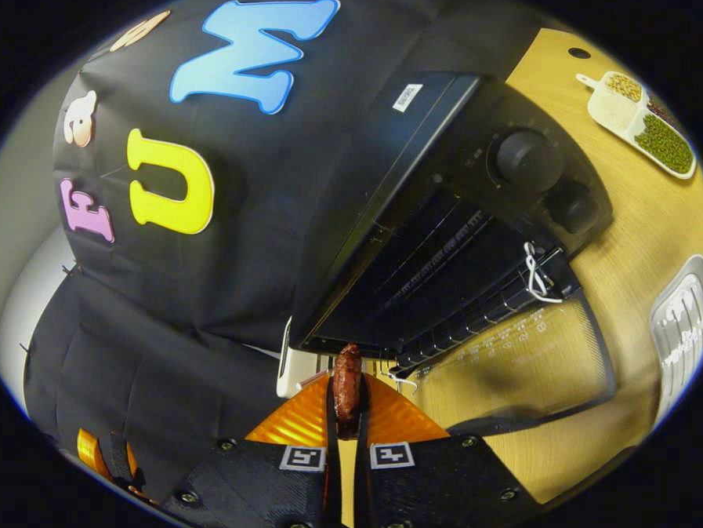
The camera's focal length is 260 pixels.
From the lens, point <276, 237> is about 57.5 centimetres away.
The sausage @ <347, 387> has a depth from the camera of 10.0 centimetres.
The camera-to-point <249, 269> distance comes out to 66.3 centimetres.
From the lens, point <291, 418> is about 8.2 centimetres away.
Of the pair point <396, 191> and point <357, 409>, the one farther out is point <396, 191>.
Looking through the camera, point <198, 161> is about 42.4 centimetres away.
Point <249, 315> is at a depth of 79.6 centimetres.
